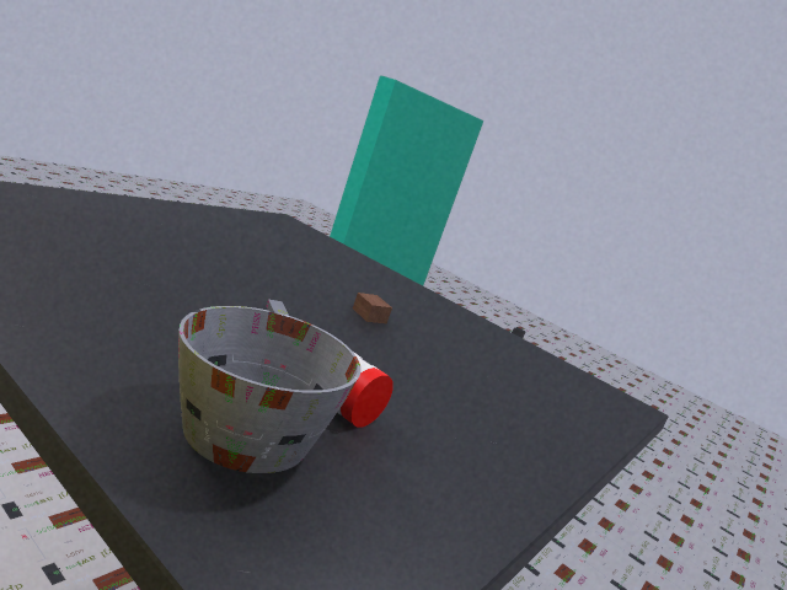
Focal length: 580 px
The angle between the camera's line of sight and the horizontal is 15 deg.
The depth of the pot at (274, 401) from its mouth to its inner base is 0.082m.
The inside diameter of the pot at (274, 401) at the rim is 0.142m.
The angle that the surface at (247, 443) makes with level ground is 75 deg.
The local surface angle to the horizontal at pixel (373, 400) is 90 deg.
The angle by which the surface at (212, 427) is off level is 75 deg.
